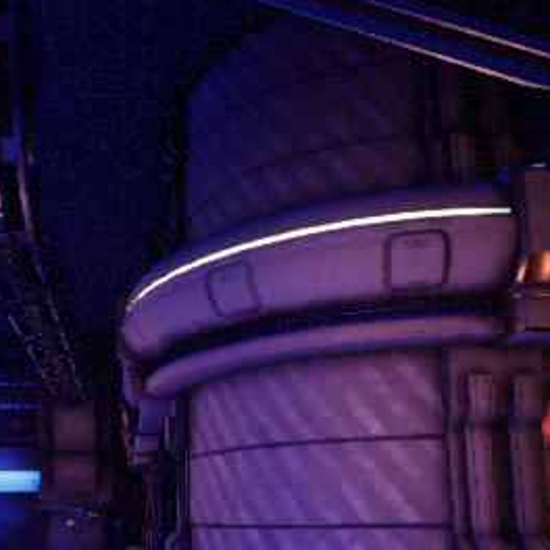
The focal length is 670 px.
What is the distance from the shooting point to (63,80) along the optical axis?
36.3 feet

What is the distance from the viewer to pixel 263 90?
32.0ft

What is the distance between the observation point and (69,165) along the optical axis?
13.4m

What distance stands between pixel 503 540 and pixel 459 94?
5.23 metres

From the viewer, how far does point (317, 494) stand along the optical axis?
7.64 meters

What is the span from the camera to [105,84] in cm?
1127

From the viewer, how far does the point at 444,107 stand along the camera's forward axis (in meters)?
8.90

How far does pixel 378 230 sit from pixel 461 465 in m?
2.74

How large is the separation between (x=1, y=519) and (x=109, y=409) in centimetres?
765

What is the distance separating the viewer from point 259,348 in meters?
7.87

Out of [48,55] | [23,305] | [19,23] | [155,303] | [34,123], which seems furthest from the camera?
[23,305]

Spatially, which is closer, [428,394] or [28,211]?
[428,394]

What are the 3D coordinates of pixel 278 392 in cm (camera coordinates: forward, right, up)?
(827, 2, -150)

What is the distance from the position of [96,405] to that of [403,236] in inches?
792

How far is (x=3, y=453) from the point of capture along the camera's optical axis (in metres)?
26.3

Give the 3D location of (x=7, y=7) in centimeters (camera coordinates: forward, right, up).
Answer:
(912, -352, 337)

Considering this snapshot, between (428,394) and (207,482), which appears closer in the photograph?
(428,394)

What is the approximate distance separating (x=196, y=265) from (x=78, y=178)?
654 cm

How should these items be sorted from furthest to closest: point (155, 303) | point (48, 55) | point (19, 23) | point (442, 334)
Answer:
point (48, 55) → point (19, 23) → point (155, 303) → point (442, 334)

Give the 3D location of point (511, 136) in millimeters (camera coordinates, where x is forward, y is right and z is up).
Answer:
(8780, 2656, 1473)

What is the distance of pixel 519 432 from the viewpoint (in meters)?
7.66

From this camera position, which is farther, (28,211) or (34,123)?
(34,123)

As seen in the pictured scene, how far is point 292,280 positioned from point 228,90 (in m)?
3.75
